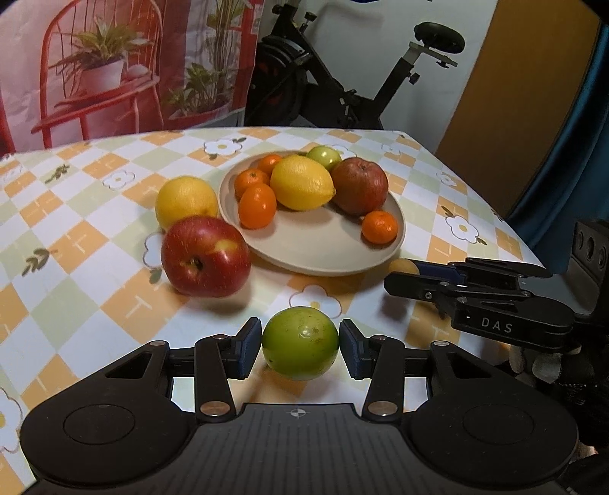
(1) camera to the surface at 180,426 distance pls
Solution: The camera is 52 mm from the surface at 180,426.
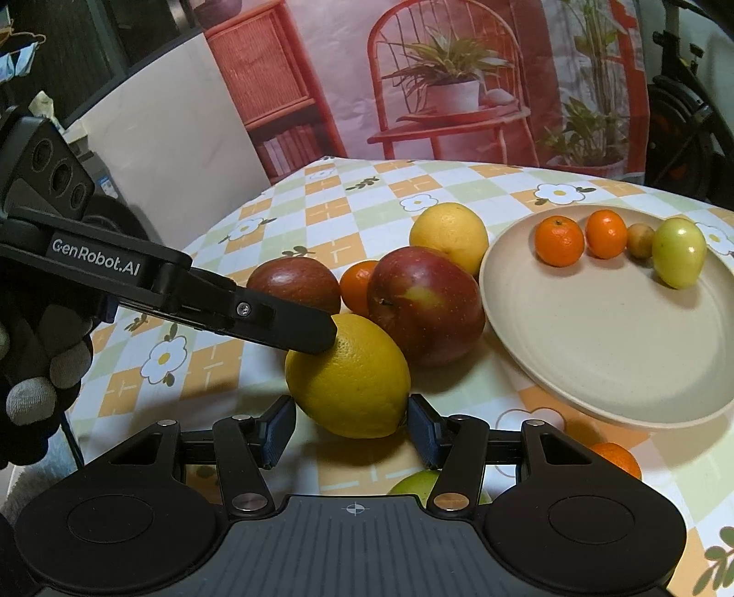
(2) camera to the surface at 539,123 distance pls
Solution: The camera is 731 mm from the surface at 539,123.
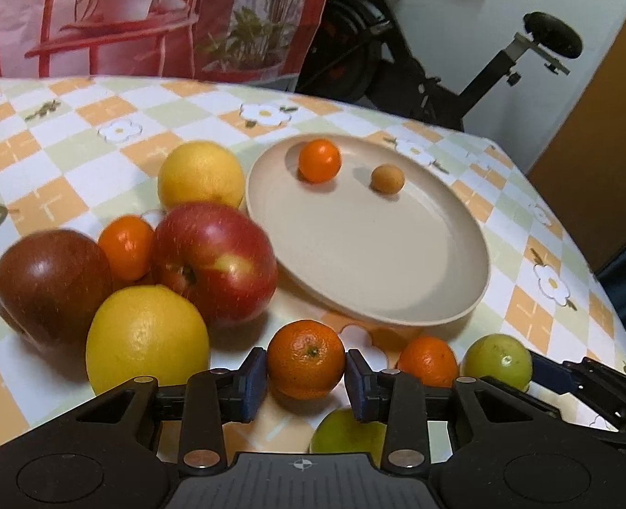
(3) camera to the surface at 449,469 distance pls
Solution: The camera is 53 mm from the surface at 449,469.
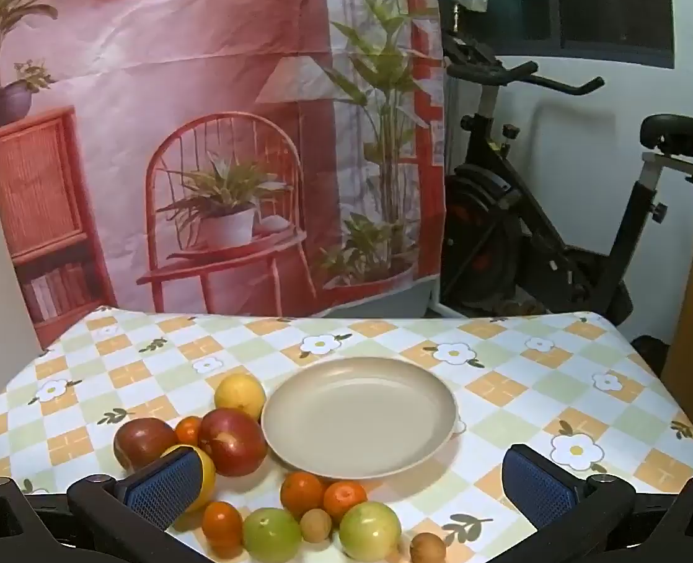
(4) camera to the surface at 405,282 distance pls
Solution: The camera is 1503 mm from the surface at 405,282.
